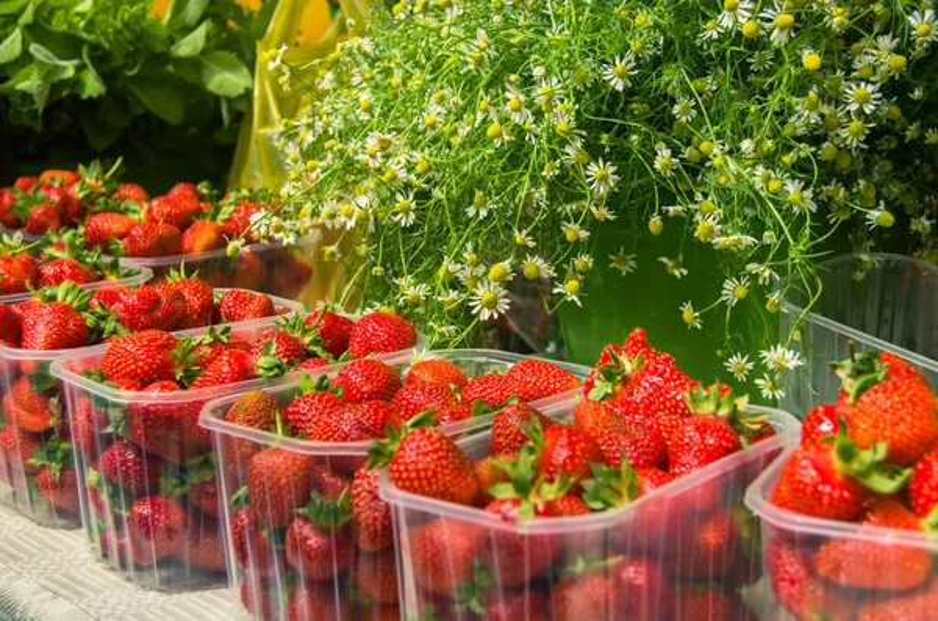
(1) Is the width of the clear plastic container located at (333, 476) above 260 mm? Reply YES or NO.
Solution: NO
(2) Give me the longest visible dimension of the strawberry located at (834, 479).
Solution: approx. 51 mm
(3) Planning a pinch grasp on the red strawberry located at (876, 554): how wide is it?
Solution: approx. 33 mm
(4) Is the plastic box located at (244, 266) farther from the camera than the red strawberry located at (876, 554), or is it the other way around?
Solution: the plastic box
